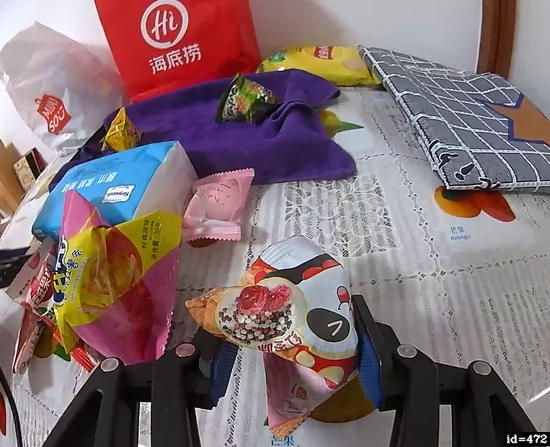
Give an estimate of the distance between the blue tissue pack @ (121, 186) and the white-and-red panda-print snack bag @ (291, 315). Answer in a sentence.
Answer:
Measured in 3D, the distance from the blue tissue pack @ (121, 186) to the white-and-red panda-print snack bag @ (291, 315) is 149 mm.
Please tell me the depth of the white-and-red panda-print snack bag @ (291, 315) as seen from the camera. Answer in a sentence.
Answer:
The depth of the white-and-red panda-print snack bag @ (291, 315) is 78 mm.
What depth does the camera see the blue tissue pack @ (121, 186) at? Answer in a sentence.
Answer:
From where the picture was taken, the blue tissue pack @ (121, 186) is about 159 mm away.
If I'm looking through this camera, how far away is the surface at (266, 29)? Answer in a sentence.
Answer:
The photo places the surface at (266, 29) at a depth of 383 mm.
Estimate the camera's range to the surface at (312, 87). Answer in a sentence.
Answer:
The distance between the lens and the surface at (312, 87) is 292 mm.
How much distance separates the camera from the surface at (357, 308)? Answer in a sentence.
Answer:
From the lens, the surface at (357, 308) is about 97 mm away.
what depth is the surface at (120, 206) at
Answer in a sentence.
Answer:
The z-distance from the camera to the surface at (120, 206) is 147 mm.
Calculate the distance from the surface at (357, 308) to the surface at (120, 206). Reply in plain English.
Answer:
Straight-line distance, the surface at (357, 308) to the surface at (120, 206): 149 mm.
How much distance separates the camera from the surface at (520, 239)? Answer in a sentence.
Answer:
The distance between the lens and the surface at (520, 239) is 137 mm.
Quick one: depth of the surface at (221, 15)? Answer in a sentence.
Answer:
The camera's distance to the surface at (221, 15) comes out to 271 mm.
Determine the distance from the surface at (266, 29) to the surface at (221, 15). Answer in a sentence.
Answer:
From the surface at (266, 29) to the surface at (221, 15) it is 143 mm.
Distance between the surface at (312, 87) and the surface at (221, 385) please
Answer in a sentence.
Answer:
The surface at (312, 87) and the surface at (221, 385) are 318 mm apart.
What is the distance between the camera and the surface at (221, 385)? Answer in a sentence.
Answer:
As far as I can tell, the surface at (221, 385) is 72 mm from the camera.
